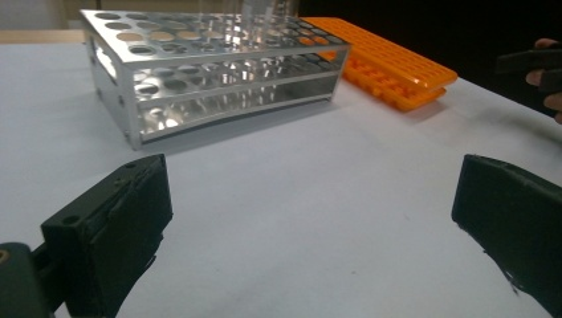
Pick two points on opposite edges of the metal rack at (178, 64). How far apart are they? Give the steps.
True size ≈ 25.4 cm
Edge pixels: (94, 79), (335, 86)
Size in pixels = sqrt((335 - 94)^2 + (86 - 79)^2) = 241 px
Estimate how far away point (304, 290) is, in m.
0.168
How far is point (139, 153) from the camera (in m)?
0.226
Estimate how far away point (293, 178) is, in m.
0.243
